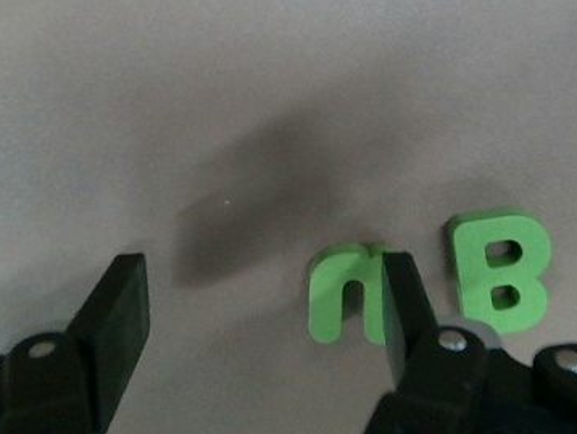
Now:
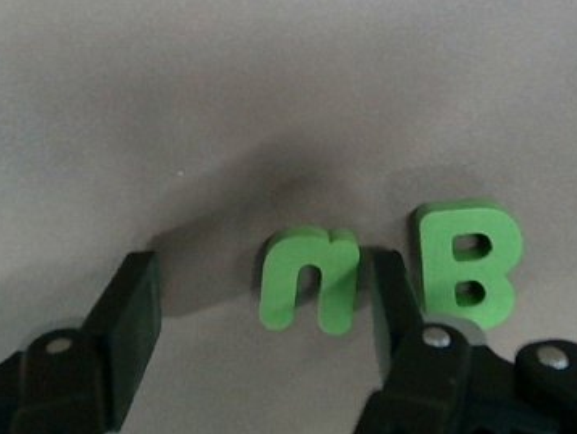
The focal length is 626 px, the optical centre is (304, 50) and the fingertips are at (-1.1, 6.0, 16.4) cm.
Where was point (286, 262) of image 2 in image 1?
[330, 278]
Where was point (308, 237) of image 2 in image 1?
[349, 254]
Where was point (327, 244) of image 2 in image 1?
[368, 259]
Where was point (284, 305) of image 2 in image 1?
[332, 319]
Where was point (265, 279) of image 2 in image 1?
[312, 296]
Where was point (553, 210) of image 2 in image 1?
out of view
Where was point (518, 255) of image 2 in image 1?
[548, 258]
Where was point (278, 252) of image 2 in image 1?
[322, 270]
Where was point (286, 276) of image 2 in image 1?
[331, 292]
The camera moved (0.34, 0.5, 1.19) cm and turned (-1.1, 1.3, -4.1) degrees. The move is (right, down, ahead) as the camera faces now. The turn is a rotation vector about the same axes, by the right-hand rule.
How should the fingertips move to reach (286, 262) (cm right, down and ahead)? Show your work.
Same point in image 1: (330, 278)
Lens distortion: small
Corrected for the turn = (330, 278) rotated by (1.1, -1.3, 4.1) degrees = (300, 265)
Shift in x = 300 - 286 = 14 px
Pixels from centre = 300 - 304 = -4 px
Depth = (focal length · move right - pixels from centre · move ahead) / shift = (626 · 0.34 - (-4) · 1.19) / 14 = (212.84 - (-4.76)) / 14 = 217.6 / 14 = 15.5 cm
Right of the camera = (x - centre x) · depth / focal length = (286 - 304) · 15.5 / 626 = -0.4 cm
Down from the camera = (y - centre y) · depth / focal length = (262 - 50) · 15.5 / 626 = 5.2 cm
Offset = (right, down, depth) - fingertips = (-0.4, 5.2, 15.5) - (-1.1, 6.0, 16.4) = (0.7, -0.8, -0.9) cm
Between the fingers? yes
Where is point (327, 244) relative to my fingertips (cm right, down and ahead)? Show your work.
Same point in image 1: (368, 259)
Lens distortion: small
Corrected for the turn = (368, 259) rotated by (1.1, -1.3, 4.1) degrees = (339, 249)
Shift in x = 339 - 327 = 12 px
Pixels from centre = 339 - 304 = 35 px
Depth = (focal length · move right - pixels from centre · move ahead) / shift = (626 · 0.34 - 35 · 1.19) / 12 = (212.84 - 41.65) / 12 = 171.19 / 12 = 14.3 cm
Right of the camera = (x - centre x) · depth / focal length = (327 - 304) · 14.3 / 626 = 0.5 cm
Down from the camera = (y - centre y) · depth / focal length = (244 - 50) · 14.3 / 626 = 4.4 cm
Offset = (right, down, depth) - fingertips = (0.5, 4.4, 14.3) - (-1.1, 6.0, 16.4) = (1.6, -1.6, -2.1) cm
Between the fingers? maybe
